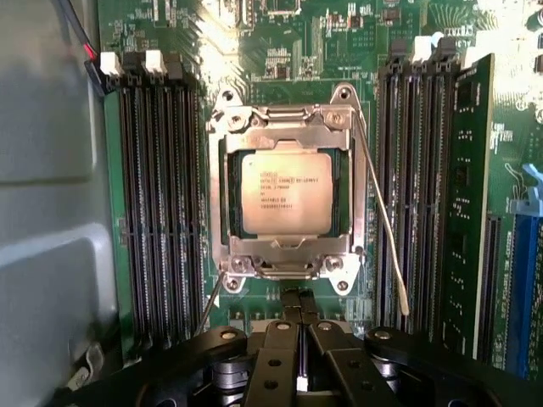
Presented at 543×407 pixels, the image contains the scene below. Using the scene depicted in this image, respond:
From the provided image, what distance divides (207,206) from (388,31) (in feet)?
0.396

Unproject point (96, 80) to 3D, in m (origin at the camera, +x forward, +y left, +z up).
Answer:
(0.153, 0.081, 0.059)

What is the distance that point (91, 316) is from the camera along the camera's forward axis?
0.545 ft

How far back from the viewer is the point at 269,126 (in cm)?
15.8

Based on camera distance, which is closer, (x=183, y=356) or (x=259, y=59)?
(x=183, y=356)

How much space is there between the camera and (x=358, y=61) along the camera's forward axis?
0.518ft

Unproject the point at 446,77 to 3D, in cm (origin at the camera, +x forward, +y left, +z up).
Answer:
(15.0, -7.9, 5.9)

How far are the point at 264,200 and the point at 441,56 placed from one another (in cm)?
9.9

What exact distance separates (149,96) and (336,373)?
0.470ft

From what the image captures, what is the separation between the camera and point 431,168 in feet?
0.520

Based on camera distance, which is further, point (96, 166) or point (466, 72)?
point (96, 166)

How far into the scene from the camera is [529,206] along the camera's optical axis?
152 mm

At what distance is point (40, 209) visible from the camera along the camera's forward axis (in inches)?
5.03

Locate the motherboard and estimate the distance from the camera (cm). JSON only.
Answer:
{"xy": [279, 51], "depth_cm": 15.9}

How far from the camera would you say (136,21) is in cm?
16.1

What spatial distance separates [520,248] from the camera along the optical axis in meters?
0.161

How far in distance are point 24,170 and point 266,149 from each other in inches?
3.82

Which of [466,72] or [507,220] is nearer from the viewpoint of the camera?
[466,72]
